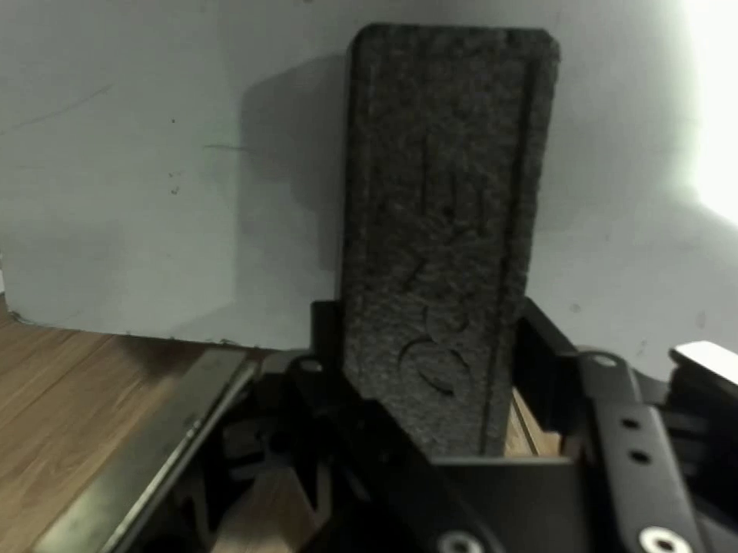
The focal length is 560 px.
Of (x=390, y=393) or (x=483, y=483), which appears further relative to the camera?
(x=390, y=393)

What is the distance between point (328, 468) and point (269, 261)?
0.357ft

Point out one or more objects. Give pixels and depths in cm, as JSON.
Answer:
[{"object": "duster", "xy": [443, 193], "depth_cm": 15.2}, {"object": "small white table", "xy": [104, 231], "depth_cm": 20.0}]

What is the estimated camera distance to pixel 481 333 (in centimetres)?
16.0

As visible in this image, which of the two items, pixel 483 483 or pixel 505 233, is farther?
pixel 505 233

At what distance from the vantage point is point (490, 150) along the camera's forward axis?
5.86 inches

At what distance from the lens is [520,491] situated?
0.092 meters

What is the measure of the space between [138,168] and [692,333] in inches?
7.59

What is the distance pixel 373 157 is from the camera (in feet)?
0.493

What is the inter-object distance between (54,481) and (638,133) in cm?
63.6

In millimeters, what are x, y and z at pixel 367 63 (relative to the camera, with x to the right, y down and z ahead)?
(-1, -54, 144)

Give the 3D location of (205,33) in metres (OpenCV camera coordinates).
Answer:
(-0.053, -0.079, 0.180)

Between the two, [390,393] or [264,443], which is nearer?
[264,443]

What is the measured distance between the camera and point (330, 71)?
180mm

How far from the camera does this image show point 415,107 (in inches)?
5.77

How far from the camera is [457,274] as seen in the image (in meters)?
0.157

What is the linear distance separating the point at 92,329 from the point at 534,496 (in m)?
0.178

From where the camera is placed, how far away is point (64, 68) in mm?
187
